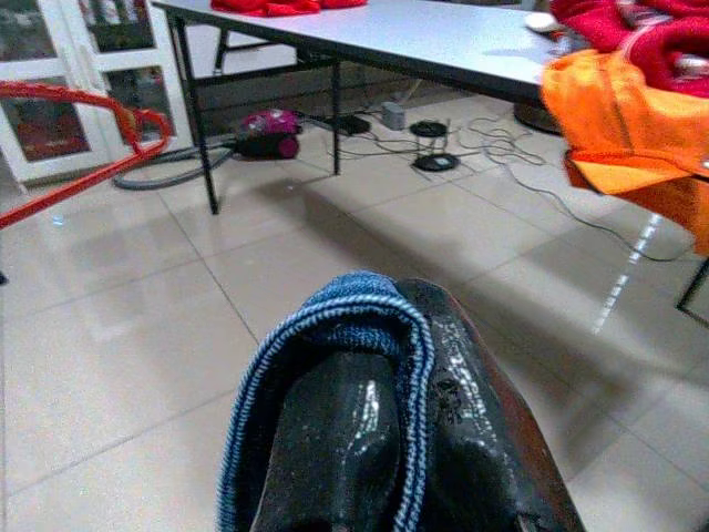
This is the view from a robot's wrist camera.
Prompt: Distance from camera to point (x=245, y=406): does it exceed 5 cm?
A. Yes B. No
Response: A.

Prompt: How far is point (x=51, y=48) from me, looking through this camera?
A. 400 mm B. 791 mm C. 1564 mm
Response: C.

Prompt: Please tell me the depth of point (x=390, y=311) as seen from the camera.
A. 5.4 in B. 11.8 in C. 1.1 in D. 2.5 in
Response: D.

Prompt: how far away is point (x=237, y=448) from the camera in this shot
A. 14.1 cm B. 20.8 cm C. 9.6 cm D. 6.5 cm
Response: D.

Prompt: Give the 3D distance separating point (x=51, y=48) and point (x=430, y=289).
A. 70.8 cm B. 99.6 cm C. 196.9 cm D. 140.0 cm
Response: C.

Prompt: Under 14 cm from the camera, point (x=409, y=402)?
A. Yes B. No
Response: A.

